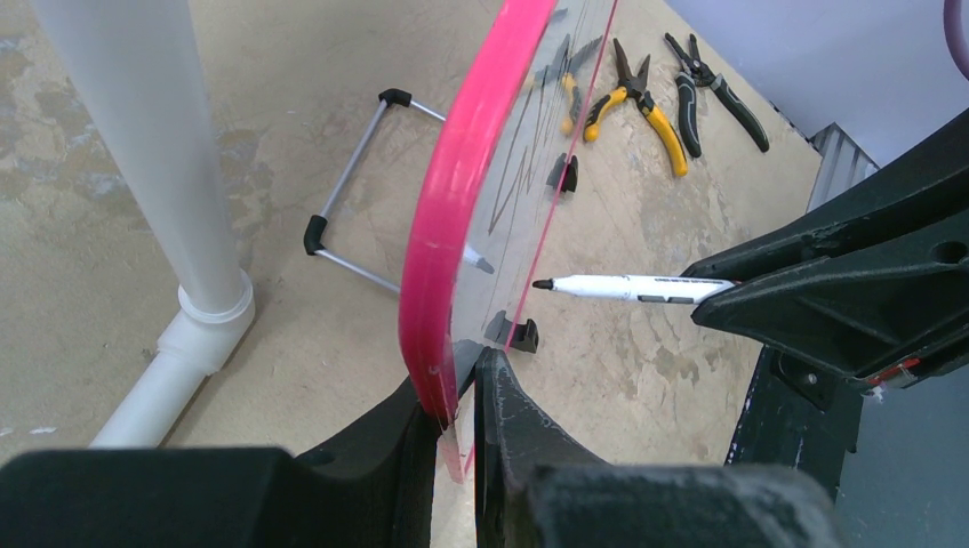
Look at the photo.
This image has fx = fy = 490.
(1) gap between jaw tips and the marker at pixel 674,290?
a) 26.6 centimetres b) 8.5 centimetres c) 4.8 centimetres d) 15.1 centimetres
Solution: b)
(2) Distance of the white pipe at pixel 122,40 from the gripper fingertips?
a) 10.9 centimetres b) 1.1 centimetres c) 2.3 centimetres d) 5.0 centimetres
Solution: a)
